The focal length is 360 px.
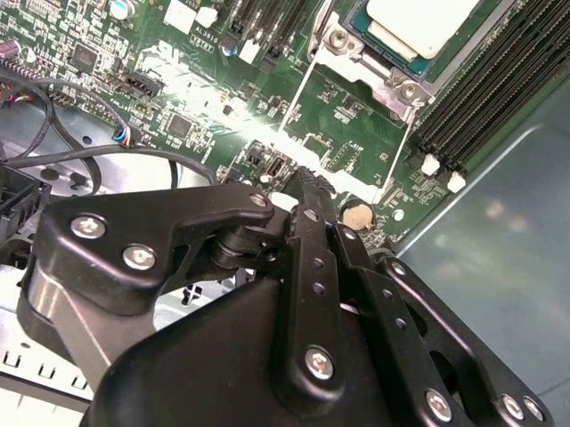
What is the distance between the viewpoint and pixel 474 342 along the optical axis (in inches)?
3.84

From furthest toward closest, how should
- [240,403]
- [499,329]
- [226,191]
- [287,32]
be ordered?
[287,32]
[499,329]
[226,191]
[240,403]

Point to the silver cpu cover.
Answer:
(426, 20)

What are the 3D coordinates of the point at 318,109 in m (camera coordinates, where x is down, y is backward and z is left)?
(-0.057, -0.197, -0.020)

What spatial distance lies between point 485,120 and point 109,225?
7.87 inches

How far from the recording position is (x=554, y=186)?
0.165m

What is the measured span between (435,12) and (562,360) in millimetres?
154

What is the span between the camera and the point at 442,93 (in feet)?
0.622

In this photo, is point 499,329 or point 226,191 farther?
point 499,329

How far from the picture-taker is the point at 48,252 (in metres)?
0.065

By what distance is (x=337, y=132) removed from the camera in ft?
0.669

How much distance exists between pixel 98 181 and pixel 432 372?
8.10 inches

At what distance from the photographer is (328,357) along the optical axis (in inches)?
2.54

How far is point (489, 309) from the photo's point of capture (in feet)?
0.532

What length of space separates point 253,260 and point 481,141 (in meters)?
0.160

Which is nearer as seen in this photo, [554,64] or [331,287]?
[331,287]

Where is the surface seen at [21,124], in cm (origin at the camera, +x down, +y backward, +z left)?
(-5.3, -20.9, 15.7)

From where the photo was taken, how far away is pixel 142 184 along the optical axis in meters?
0.240
